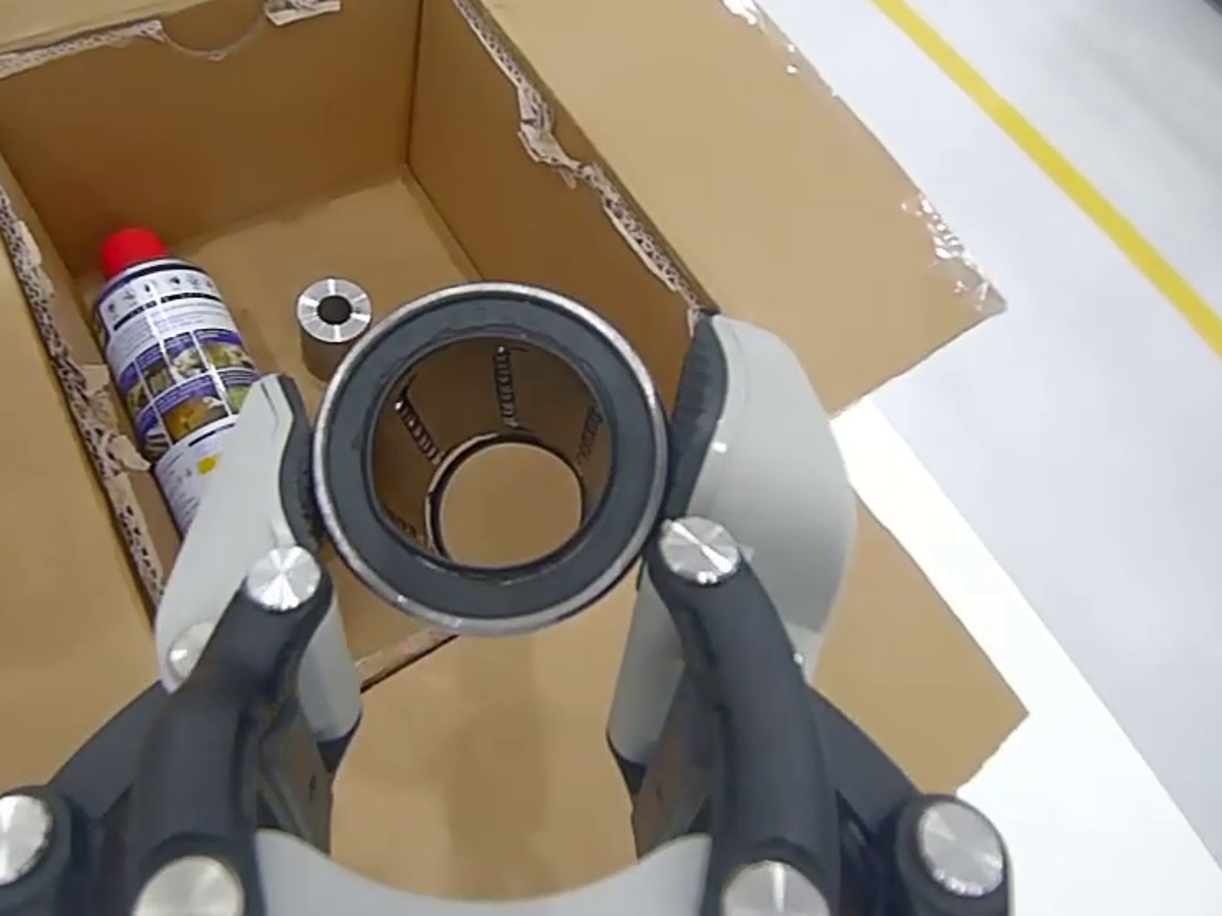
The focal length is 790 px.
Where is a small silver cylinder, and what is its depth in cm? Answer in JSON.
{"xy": [336, 311], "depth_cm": 42.3}
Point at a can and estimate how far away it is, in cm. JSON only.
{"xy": [183, 365], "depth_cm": 36.8}
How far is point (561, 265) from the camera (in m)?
0.403
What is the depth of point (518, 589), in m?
0.103
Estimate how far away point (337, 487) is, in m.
0.110
